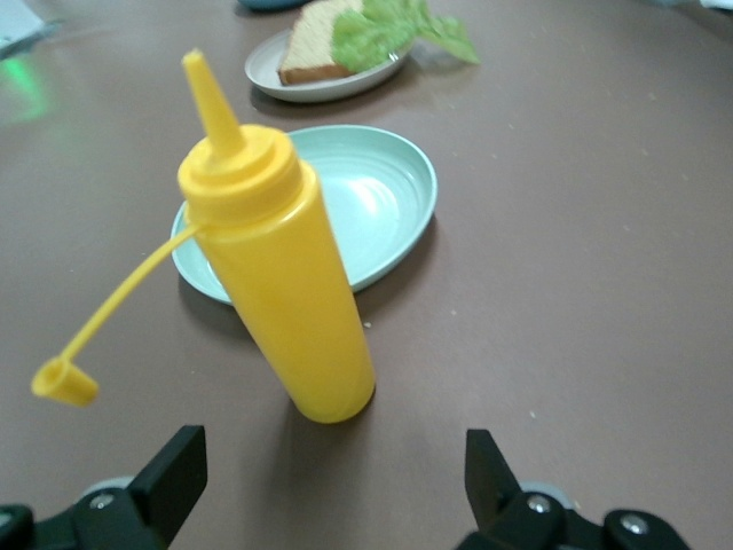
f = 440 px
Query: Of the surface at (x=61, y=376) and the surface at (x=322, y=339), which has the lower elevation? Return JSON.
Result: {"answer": "surface at (x=322, y=339)"}
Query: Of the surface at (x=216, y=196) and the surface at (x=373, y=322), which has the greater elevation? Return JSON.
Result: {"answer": "surface at (x=216, y=196)"}
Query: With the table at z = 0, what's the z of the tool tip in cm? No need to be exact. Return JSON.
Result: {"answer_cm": 6}
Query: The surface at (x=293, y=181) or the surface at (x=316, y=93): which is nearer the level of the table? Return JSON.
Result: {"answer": "surface at (x=316, y=93)"}
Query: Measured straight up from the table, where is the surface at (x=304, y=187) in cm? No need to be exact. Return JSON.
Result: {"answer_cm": 14}
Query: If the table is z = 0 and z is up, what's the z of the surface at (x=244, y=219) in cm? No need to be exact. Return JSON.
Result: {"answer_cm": 14}
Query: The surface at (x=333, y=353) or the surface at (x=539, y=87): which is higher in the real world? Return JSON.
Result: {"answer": "surface at (x=333, y=353)"}
